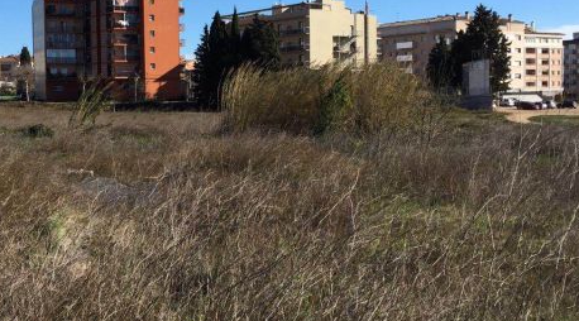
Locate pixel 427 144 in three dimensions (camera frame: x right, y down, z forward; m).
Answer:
(2.30, -0.27, 11.69)

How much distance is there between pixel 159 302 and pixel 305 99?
14.6m

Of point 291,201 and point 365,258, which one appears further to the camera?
point 291,201

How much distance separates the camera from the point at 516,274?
3.68m

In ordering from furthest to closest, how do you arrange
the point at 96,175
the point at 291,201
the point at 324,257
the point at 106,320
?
1. the point at 96,175
2. the point at 291,201
3. the point at 324,257
4. the point at 106,320

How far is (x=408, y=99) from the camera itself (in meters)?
17.6

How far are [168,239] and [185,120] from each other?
2188 cm

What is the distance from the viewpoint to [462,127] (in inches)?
801

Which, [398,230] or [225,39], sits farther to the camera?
[225,39]

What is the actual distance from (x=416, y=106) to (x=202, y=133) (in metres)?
5.47

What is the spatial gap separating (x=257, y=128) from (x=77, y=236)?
500 inches

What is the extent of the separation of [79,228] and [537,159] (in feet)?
20.7

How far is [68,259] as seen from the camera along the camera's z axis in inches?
134

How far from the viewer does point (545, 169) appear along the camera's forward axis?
8312mm

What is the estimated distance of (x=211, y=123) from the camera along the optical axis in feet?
70.4

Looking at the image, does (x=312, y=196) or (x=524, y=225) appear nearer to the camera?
(x=524, y=225)

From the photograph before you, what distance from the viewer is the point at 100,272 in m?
3.23

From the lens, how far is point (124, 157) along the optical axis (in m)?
10.9

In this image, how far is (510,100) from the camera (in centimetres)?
7615

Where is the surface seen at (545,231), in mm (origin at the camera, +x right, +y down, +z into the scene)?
(1892, 526, 5293)

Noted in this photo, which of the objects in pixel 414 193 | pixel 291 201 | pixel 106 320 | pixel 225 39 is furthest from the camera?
pixel 225 39

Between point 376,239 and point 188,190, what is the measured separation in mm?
1420

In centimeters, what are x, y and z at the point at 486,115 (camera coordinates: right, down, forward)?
(955, -221, 3429)
